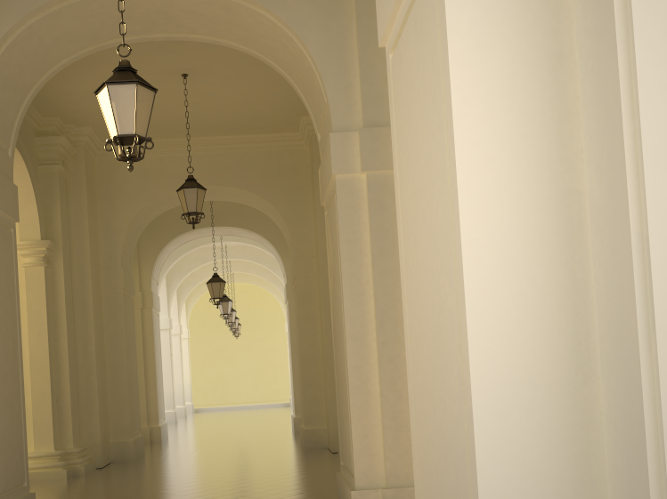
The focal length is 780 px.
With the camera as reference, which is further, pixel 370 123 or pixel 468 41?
pixel 370 123

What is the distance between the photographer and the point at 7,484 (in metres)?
7.79

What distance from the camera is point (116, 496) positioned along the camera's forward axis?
1066 centimetres

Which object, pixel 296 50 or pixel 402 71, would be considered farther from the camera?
pixel 296 50

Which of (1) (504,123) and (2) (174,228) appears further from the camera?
(2) (174,228)

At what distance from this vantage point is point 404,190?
4.51m

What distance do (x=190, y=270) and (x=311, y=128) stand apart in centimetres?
1515

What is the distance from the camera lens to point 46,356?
13568 mm

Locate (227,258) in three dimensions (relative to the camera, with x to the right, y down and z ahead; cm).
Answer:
(-406, 35, 2988)

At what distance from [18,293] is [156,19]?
11.4 ft

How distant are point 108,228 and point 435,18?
44.3 feet

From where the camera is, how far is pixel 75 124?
591 inches

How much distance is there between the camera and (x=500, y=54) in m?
3.50

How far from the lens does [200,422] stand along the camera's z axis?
1103 inches

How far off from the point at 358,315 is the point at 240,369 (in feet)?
116

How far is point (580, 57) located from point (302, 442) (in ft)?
45.4

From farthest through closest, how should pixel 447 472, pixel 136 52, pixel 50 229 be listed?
pixel 50 229 → pixel 136 52 → pixel 447 472

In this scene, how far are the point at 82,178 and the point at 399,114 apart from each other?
1192 centimetres

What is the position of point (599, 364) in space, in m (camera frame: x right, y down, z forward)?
(1.12, 0.49, 3.31)

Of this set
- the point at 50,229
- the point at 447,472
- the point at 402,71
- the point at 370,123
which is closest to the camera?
the point at 447,472

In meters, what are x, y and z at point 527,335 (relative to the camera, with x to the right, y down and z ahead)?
(0.82, 0.37, 3.32)

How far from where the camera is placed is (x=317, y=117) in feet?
29.8

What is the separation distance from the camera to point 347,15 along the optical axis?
27.1 feet
